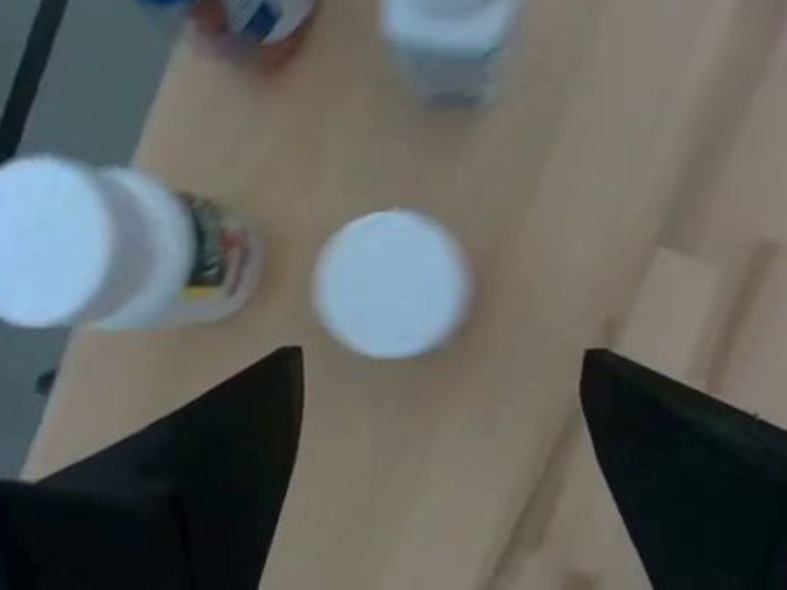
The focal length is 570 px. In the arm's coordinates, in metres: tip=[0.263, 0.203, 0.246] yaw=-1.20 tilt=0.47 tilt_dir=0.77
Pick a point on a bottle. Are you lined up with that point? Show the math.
Bottle: pixel (394, 284)
Spot straight below the gripper: (486, 353)
Gap right in the image ~ -0.019 m
Gap up in the image ~ 0.021 m
Image right, in the arm's axes = (cos(yaw), sin(yaw)) = (cos(-1.20), sin(-1.20)) = (0.362, -0.932)
Image up, in the arm's axes = (-sin(yaw), cos(yaw)) = (0.932, 0.362)
Move = gap right * image right + gap up * image up = -0.019 * (0.362, -0.932) + 0.021 * (0.932, 0.362) = (0.013, 0.025) m
Target = tip + move = (0.263, 0.203) + (0.013, 0.025) = (0.276, 0.228) m
Length of the move = sqrt(0.013**2 + 0.025**2) = 0.028 m
Lined up (within 0.02 m)? 0.028 >= 0.02, so no
